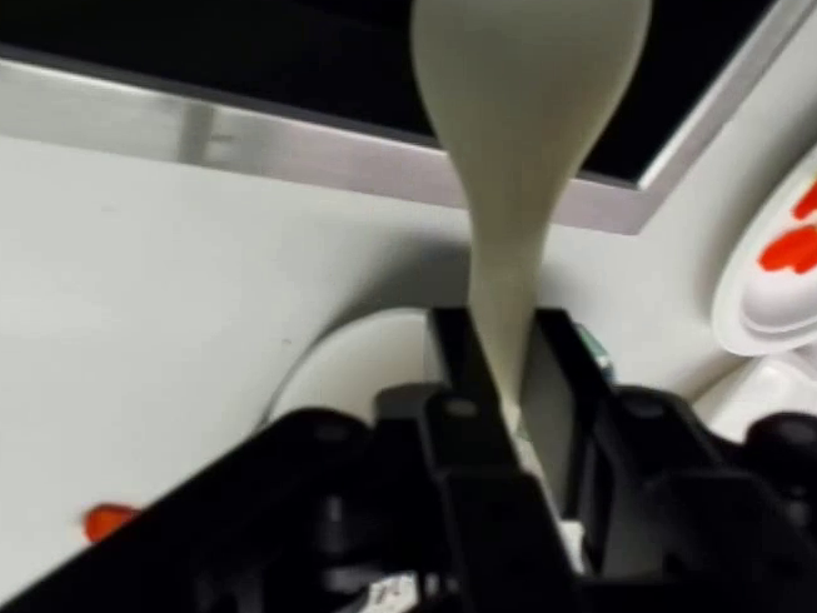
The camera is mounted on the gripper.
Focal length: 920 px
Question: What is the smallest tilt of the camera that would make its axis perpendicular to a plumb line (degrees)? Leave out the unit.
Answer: 34

